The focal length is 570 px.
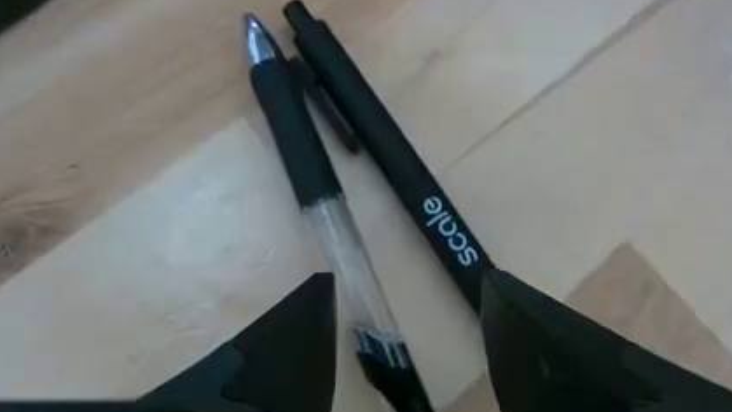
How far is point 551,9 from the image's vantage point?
16.3 cm

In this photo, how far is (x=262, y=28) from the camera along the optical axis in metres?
0.148

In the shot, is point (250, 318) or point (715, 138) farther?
point (715, 138)

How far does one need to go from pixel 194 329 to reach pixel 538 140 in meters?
0.100

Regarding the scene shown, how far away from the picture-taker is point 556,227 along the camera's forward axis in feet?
0.481

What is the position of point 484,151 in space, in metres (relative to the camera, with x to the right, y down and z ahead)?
(0.031, -0.015, 0.150)

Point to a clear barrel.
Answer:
[334,236]

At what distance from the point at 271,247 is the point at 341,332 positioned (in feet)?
0.088

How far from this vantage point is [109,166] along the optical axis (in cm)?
14.1

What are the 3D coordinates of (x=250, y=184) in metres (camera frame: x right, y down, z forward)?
(-0.029, -0.006, 0.143)

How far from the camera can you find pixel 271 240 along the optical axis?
0.458 feet

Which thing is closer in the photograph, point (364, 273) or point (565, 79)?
point (364, 273)

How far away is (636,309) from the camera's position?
14.3 centimetres

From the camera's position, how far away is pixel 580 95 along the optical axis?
0.515 ft

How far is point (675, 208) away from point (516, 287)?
0.256 feet

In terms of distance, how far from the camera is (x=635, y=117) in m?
0.157

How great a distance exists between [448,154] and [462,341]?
4.8 cm
